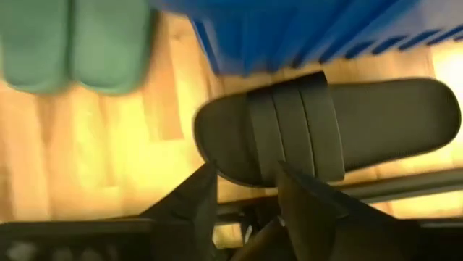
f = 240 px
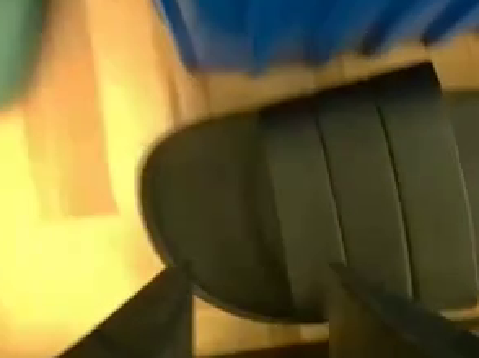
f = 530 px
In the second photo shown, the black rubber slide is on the right.
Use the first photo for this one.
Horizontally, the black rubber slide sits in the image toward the right.
